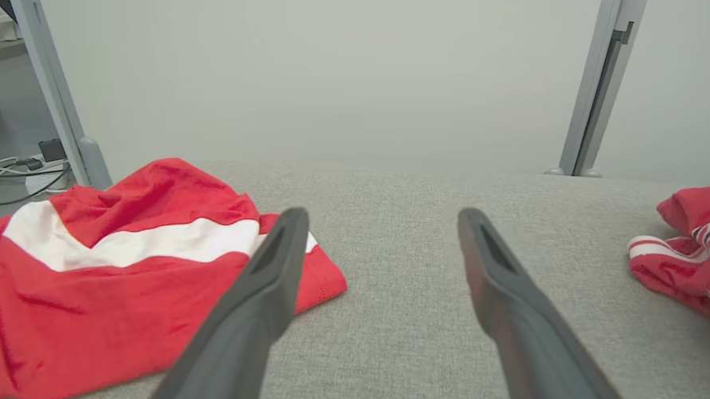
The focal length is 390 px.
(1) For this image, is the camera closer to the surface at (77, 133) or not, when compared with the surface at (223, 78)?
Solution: No
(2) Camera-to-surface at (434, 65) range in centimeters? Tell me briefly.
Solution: 65.9cm or so.
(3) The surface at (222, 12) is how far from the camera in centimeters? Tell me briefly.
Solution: Somewhere near 68.7cm.
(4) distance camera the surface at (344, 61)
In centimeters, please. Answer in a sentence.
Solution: That's 68.7cm.
